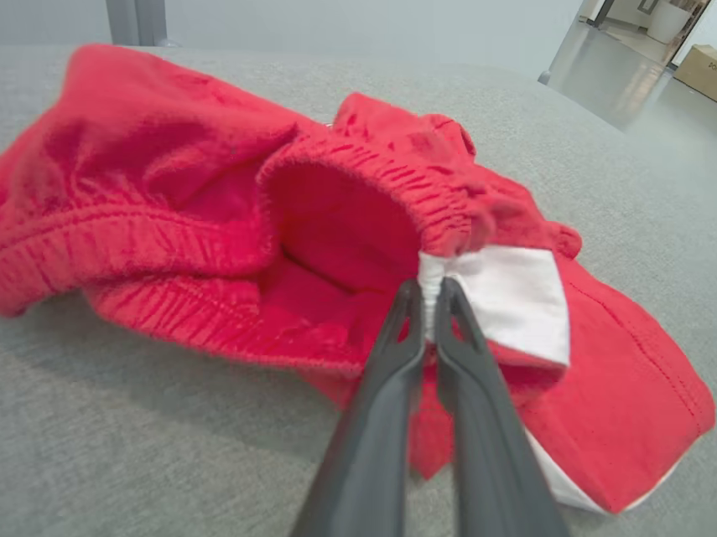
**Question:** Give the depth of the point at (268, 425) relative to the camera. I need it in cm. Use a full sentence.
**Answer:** The camera's distance to the point at (268, 425) comes out to 13.0 cm.

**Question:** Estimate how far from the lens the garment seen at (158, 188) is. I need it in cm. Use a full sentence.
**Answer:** The z-distance from the camera to the garment seen at (158, 188) is 12.2 cm.

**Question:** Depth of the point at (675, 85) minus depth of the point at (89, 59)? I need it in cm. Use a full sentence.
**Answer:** Along the viewing axis, the point at (675, 85) lies beyond the point at (89, 59) by 236.7 cm.

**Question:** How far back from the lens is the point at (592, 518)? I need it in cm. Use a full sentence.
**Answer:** The camera is separated from the point at (592, 518) by 13.6 cm.

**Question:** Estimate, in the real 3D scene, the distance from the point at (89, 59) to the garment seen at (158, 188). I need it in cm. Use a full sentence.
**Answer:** Measured in 3D, the distance from the point at (89, 59) to the garment seen at (158, 188) is 4.7 cm.

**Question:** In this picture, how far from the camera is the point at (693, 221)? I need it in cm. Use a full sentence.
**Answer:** As far as I can tell, the point at (693, 221) is 32.1 cm from the camera.

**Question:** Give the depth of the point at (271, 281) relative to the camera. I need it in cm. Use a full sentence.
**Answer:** Relative to the camera, the point at (271, 281) sits at a depth of 13.8 cm.

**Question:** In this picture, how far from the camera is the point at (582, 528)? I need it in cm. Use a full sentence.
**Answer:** In this image, the depth of the point at (582, 528) is roughly 13.3 cm.

